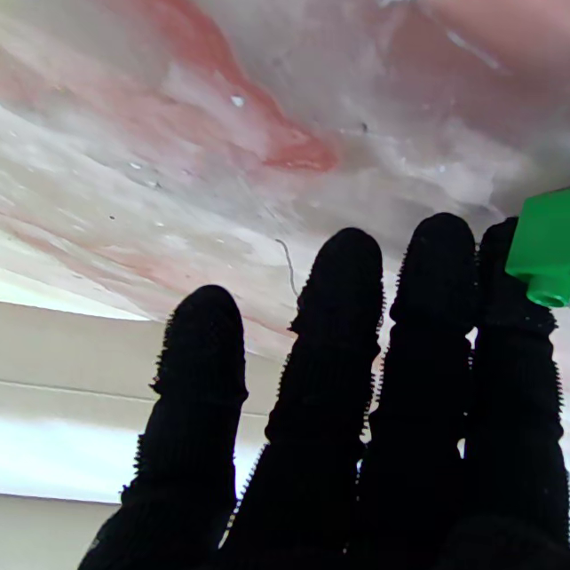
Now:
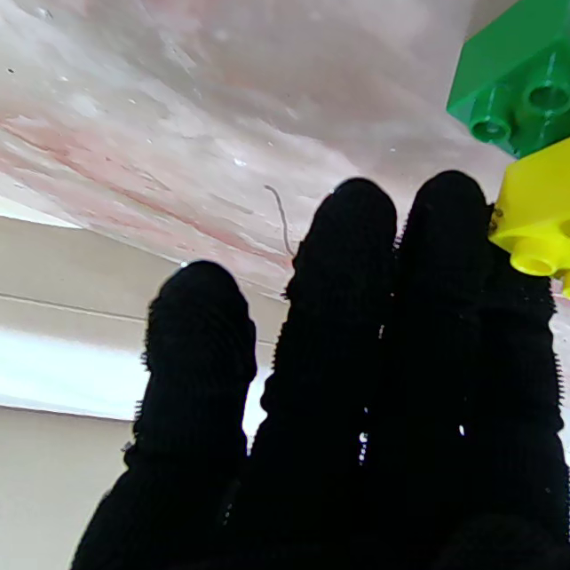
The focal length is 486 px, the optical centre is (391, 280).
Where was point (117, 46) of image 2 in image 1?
[215, 207]
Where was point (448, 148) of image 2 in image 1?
hidden
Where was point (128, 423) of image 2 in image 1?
hidden
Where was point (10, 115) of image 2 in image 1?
[103, 244]
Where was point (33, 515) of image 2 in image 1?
out of view
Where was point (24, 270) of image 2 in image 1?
[99, 364]
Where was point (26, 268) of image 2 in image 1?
[100, 363]
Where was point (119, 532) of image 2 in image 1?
on the gripper
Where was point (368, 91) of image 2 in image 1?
hidden
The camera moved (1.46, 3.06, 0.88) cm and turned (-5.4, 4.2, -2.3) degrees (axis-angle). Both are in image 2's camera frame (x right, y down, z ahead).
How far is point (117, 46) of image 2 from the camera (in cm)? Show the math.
Match in image 1: (215, 207)
Lens distortion: small
Corrected for the turn = (215, 207) rotated by (5.4, -4.2, 2.3) degrees = (174, 148)
Disparity in y = 148 − 46 = 102 px
Pixels from centre = 148 − 280 = -132 px
Depth = (focal length × move down − pixels from centre × move ahead) / disparity = (486 × 3.06 − (-132) × 0.88) / 102 = (1487.16 − (-116.16)) / 102 = 1603.32 / 102 = 15.7 cm
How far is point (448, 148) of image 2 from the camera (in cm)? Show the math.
Match in image 1: hidden, so can't triangulate
Depth ≈ 15.9 cm
